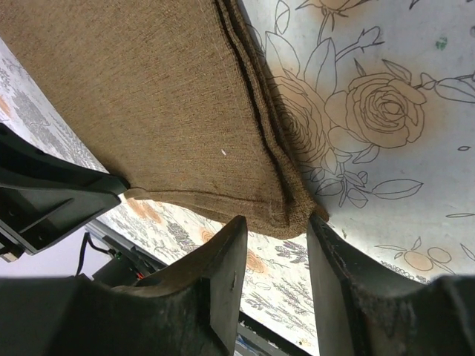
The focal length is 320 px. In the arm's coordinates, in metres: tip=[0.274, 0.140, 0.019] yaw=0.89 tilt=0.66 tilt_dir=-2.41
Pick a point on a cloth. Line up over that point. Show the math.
Cloth: at (142, 67)
Where the gripper would land: (290, 206)
Error right in the image ≈ -0.097 m
Error up in the image ≈ 0.045 m
Image right, in the arm's axes = (cos(yaw), sin(yaw)) = (cos(0.89), sin(0.89)) = (0.629, 0.777)
Image up, in the arm's axes = (-sin(yaw), cos(yaw)) = (-0.777, 0.629)
Move = error right × image right + error up × image up = -0.097 × (0.629, 0.777) + 0.045 × (-0.777, 0.629) = (-0.096, -0.047) m
Goal = tip + move = (0.274, 0.140) + (-0.096, -0.047) = (0.178, 0.093) m
Length of the move = √((-0.096)² + (-0.047)²) = 0.107 m
Lined up before the move (within 0.02 m)? 0.107 ≥ 0.02, so no
